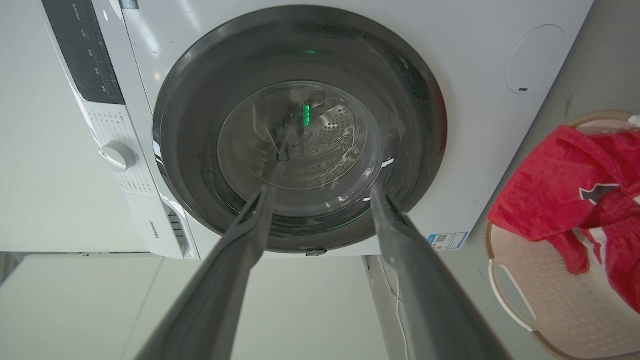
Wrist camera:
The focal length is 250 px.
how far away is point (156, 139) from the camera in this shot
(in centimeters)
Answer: Roughly 37.1 centimeters
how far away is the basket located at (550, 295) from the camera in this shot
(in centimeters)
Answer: Roughly 40.3 centimeters
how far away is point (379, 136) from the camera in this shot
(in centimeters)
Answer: Roughly 44.8 centimeters
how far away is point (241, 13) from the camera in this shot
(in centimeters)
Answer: Roughly 32.6 centimeters
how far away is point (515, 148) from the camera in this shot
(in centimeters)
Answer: Roughly 53.2 centimeters
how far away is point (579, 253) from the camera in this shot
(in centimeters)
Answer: Roughly 39.9 centimeters
